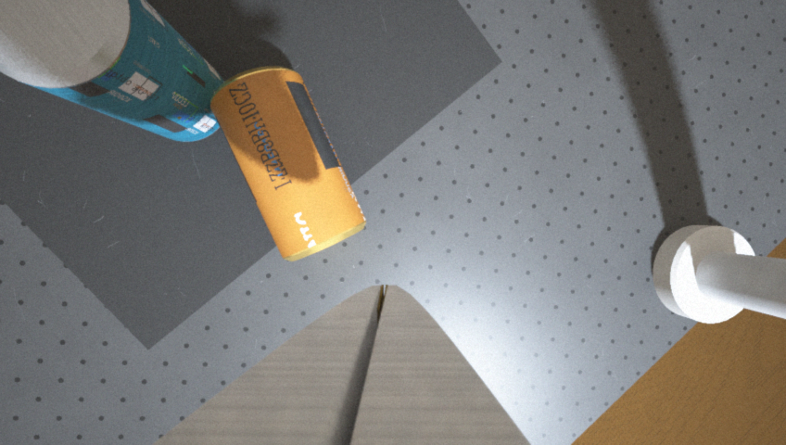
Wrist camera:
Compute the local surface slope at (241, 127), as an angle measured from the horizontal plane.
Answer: 27°
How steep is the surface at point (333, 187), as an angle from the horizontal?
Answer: 42°
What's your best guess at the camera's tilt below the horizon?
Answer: 83°
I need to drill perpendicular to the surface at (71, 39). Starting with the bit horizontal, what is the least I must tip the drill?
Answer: 90°
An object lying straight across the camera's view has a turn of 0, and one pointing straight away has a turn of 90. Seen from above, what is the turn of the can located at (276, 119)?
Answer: 66°
